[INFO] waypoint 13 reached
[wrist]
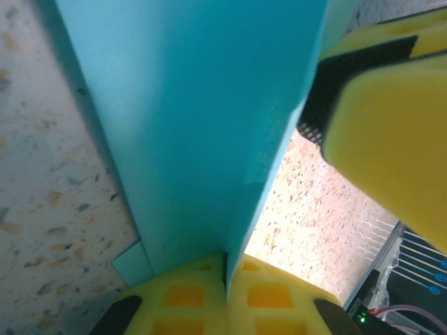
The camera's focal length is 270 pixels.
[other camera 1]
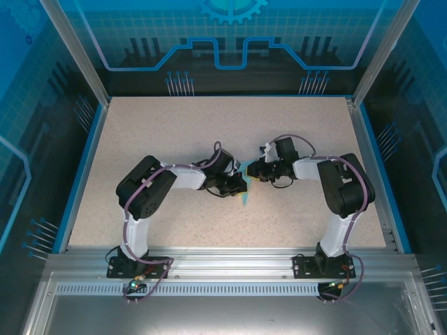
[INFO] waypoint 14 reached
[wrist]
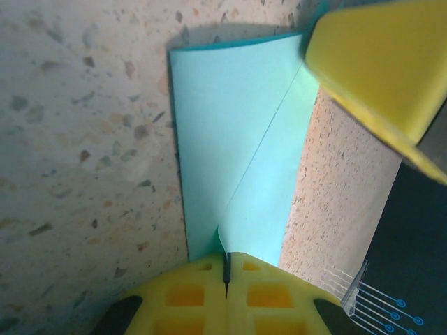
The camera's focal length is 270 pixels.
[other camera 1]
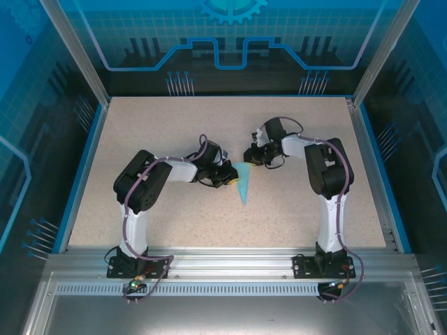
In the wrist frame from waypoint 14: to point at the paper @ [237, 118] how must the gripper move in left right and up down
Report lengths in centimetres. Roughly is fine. 0 cm to the right and 5 cm up, roughly.
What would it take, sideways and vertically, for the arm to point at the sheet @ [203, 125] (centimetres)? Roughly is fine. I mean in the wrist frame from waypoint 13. Go 1 cm to the left and 5 cm up.
